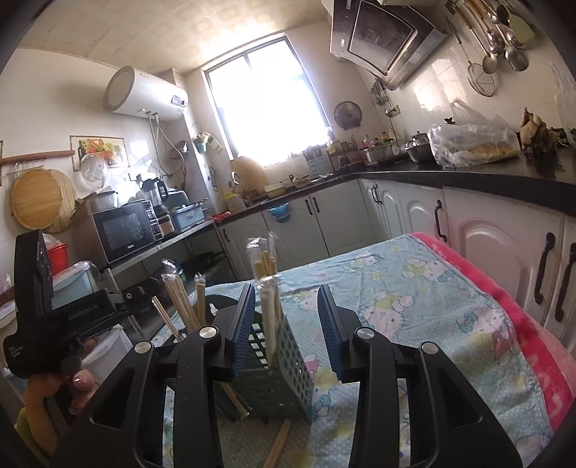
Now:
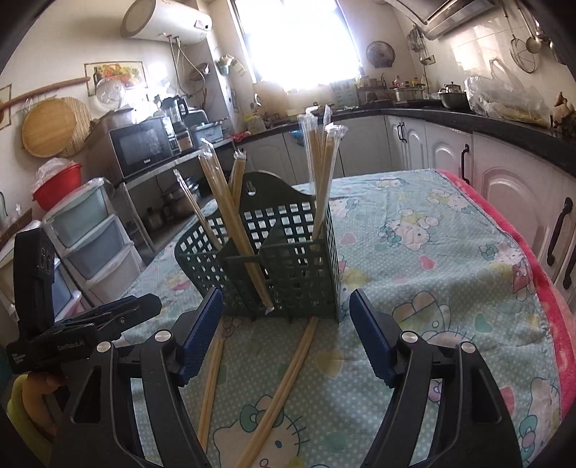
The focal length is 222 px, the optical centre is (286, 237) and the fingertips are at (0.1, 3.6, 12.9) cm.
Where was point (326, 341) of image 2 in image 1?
[299, 440]
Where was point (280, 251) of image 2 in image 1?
[242, 375]
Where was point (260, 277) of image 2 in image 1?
[231, 390]
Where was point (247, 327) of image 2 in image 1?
[227, 428]
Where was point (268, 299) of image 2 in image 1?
[242, 407]
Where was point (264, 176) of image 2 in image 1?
[224, 299]
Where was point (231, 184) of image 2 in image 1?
[195, 305]
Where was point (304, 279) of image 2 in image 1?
[270, 394]
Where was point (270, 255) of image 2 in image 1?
[234, 378]
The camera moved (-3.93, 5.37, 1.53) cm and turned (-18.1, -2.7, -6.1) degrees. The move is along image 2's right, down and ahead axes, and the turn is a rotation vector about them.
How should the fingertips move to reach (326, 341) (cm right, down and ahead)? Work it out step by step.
Match in image 1: (299, 440)
Lens distortion: too large to triangulate
Depth ≈ 21.2 cm
Right of the camera ≈ 4.2 cm
Down from the camera ≈ 11.0 cm
Offset = (right, down, depth) - fingertips = (4.2, 11.0, 21.2) - (0.1, 3.6, 12.9) = (4.1, 7.4, 8.3) cm
If I closed now, would that point be between the fingertips? no
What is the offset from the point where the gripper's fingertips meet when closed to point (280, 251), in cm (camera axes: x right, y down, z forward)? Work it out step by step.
Match in image 1: (242, 375)
Lens distortion: too large to triangulate
Depth ≈ 19.9 cm
Right of the camera = (x - centre x) × depth / focal length = (280 - 286) × 19.9 / 222 = -0.5 cm
Down from the camera = (y - centre y) × depth / focal length = (251 - 237) × 19.9 / 222 = 1.3 cm
Offset = (right, down, depth) - fingertips = (-0.5, 1.3, 19.9) - (0.1, 3.6, 12.9) = (-0.6, -2.3, 7.0) cm
If I closed now, would that point be between the fingertips? no
